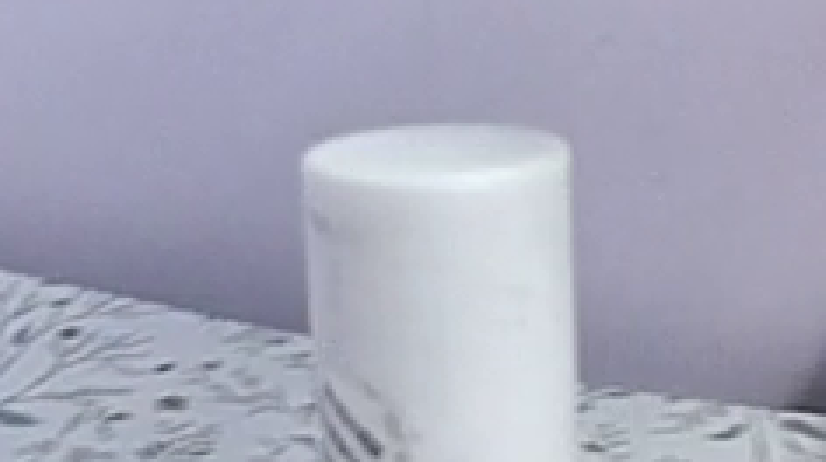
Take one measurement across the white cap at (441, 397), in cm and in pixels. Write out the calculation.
Real size ≈ 1.5 cm
Endpoints: (321, 402), (576, 392)
Size in pixels = √((576 − 321)² + (402 − 392)²) = 255 px
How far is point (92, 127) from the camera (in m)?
0.78
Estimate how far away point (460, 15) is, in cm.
69.3
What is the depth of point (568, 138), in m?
0.69
